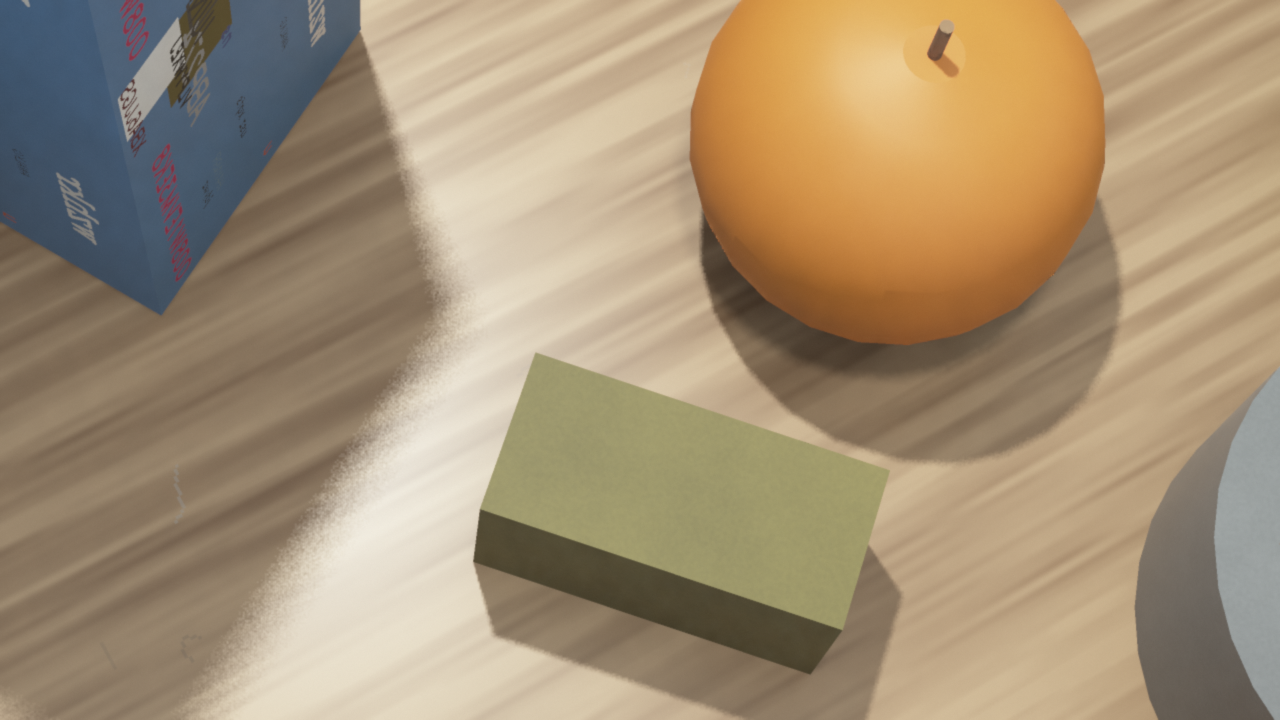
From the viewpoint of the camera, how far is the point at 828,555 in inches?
17.06

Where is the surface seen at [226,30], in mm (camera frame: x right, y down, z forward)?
(-67, -53, 418)

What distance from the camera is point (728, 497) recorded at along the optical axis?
1.427 feet

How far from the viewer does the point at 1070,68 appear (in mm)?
439

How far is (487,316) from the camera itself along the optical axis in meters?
0.478

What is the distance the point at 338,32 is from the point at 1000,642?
6.50 inches

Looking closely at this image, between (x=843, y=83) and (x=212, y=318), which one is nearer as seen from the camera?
(x=843, y=83)

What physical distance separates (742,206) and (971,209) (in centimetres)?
3.9

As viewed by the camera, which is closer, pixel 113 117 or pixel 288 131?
pixel 113 117

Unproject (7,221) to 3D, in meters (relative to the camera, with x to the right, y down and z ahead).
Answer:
(-0.115, -0.025, 0.472)

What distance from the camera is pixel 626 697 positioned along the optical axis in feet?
1.500

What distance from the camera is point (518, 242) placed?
484 mm

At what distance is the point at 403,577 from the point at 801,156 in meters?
0.104

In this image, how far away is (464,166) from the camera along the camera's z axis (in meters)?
0.488

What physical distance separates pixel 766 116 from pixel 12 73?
0.123m

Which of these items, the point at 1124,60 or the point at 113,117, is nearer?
the point at 113,117

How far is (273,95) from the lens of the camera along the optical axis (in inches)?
18.22
